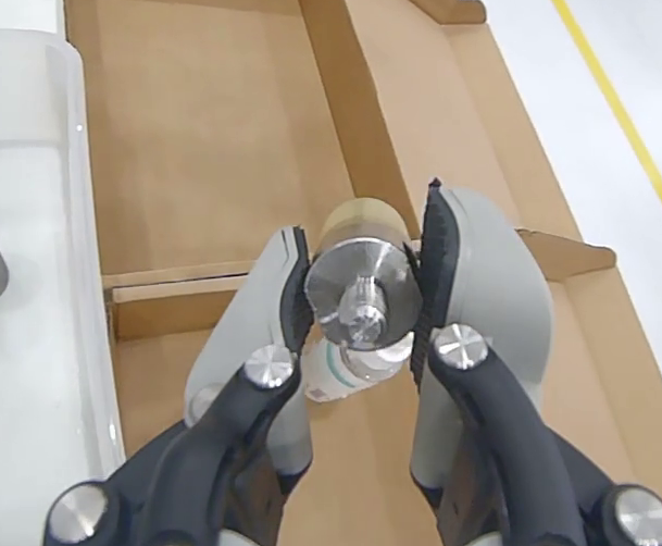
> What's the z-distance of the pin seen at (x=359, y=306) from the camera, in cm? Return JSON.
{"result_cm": 10.6}
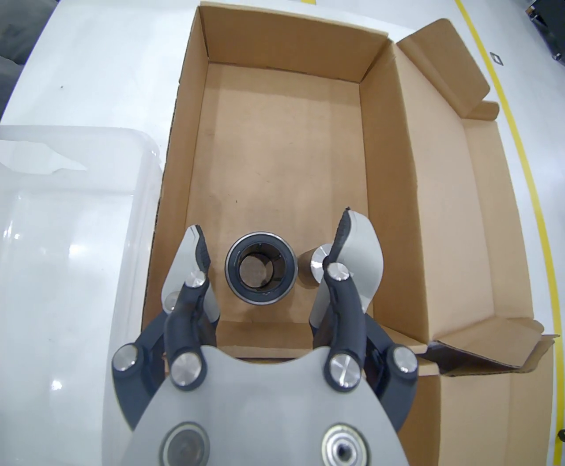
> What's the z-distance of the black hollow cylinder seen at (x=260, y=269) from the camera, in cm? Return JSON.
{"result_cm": 21.4}
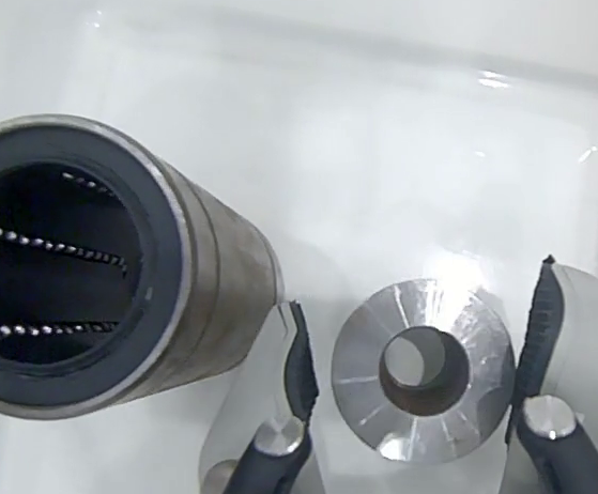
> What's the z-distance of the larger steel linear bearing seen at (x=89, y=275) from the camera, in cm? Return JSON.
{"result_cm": 13.9}
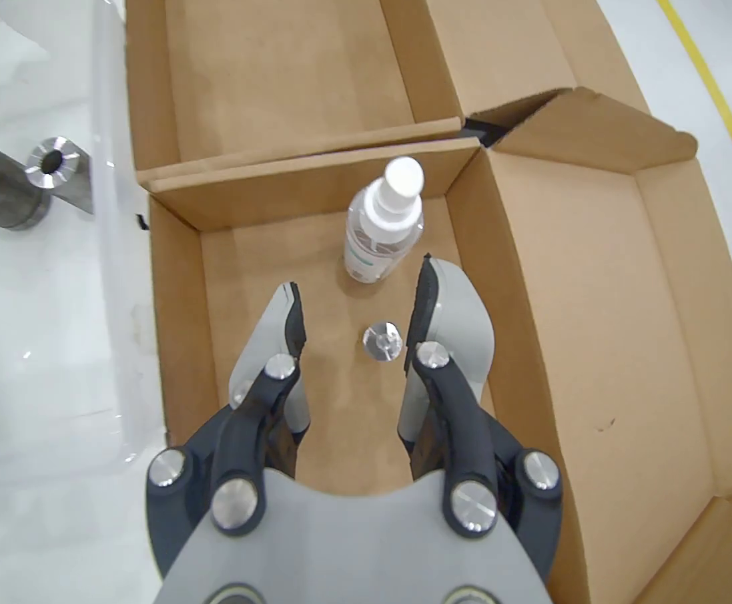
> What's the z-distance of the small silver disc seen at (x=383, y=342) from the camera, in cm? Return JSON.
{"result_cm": 23.0}
